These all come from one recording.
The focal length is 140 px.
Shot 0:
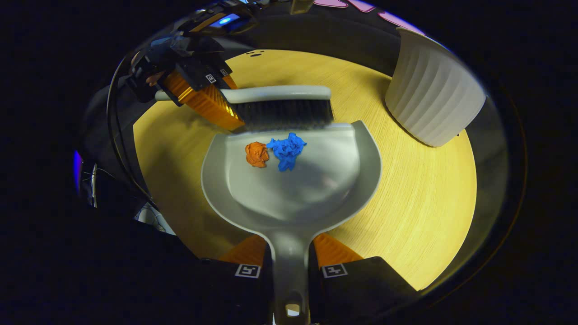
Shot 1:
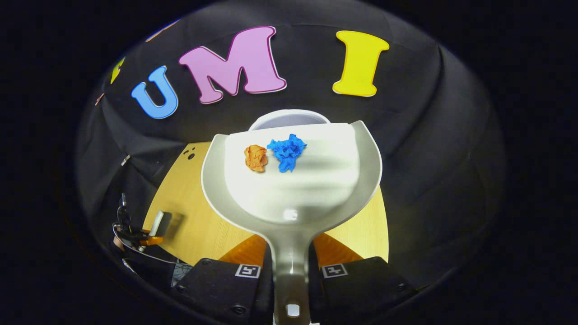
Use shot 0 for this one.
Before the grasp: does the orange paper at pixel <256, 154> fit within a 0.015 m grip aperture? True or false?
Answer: False.
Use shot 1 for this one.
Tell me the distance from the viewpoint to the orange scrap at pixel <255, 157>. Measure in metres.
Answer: Approx. 0.165 m.
